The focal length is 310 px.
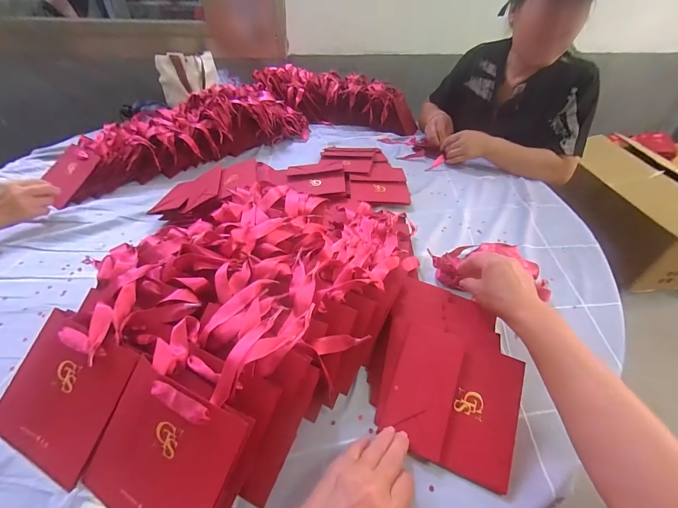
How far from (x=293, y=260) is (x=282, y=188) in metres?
0.153

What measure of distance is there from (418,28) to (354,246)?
131.0cm

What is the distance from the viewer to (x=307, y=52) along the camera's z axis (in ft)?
4.226

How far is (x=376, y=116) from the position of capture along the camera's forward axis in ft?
3.523

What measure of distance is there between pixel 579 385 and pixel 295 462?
0.976ft

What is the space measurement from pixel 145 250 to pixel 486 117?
102.7 cm

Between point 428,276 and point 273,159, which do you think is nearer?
point 428,276

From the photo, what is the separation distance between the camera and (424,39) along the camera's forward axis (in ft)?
4.329

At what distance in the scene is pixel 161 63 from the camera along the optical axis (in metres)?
1.001

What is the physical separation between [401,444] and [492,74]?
41.68 inches

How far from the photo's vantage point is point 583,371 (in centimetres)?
29.3

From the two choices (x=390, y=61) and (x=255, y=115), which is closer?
(x=255, y=115)

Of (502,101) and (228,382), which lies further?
(502,101)

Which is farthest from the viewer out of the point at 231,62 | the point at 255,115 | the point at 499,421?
the point at 231,62

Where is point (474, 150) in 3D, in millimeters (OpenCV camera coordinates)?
(411, -314, 923)

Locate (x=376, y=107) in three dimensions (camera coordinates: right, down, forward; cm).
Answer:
(13.2, -50.9, 106.4)

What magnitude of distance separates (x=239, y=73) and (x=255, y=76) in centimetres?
16.0

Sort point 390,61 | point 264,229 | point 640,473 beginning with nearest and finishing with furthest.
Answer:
point 640,473 < point 264,229 < point 390,61

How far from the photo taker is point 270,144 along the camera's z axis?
962mm

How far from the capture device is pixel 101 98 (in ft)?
4.671

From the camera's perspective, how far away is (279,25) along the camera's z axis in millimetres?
1192

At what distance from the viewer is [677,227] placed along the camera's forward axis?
1.001 metres

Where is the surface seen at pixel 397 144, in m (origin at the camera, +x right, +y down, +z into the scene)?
(0.195, -0.364, 1.014)
